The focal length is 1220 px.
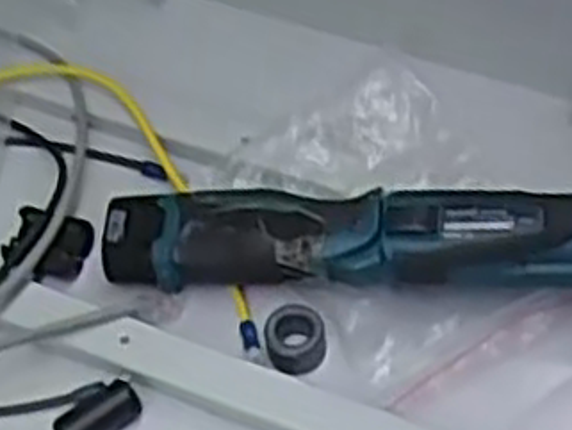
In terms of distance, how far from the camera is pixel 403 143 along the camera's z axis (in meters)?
0.619

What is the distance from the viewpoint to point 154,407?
56.6cm

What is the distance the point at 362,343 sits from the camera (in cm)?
57.4

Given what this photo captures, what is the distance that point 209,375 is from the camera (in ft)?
1.870

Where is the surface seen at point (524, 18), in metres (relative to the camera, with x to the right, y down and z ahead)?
(0.123, -0.100, 0.636)

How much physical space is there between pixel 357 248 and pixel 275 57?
20.8 cm

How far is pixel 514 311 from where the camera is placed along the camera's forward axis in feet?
1.843

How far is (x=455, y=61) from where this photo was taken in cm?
68.7

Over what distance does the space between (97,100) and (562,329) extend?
0.931 ft

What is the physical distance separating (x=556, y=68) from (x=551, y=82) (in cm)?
1.3

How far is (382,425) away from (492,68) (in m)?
0.233

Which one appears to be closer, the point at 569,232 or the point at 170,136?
the point at 569,232

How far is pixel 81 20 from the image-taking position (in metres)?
0.757

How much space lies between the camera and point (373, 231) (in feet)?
1.858

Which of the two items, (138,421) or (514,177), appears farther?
(514,177)

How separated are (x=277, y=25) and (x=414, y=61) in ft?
0.289

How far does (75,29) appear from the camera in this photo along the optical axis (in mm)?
766

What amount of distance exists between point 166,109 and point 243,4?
0.101m

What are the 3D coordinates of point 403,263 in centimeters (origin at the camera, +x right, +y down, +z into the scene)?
(5.4, 2.2, 56.4)

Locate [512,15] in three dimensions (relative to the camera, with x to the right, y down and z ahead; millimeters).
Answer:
(117, -103, 638)
